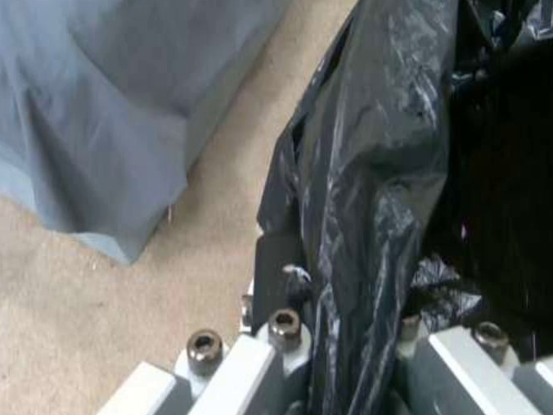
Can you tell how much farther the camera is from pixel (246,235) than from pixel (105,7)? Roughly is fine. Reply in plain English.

It's 198 mm farther away.

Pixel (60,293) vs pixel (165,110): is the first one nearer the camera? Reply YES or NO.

NO

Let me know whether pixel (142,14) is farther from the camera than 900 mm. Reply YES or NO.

NO

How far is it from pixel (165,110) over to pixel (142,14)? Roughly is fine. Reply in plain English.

Looks like 81 mm.

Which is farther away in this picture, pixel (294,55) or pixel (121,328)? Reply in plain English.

Pixel (294,55).

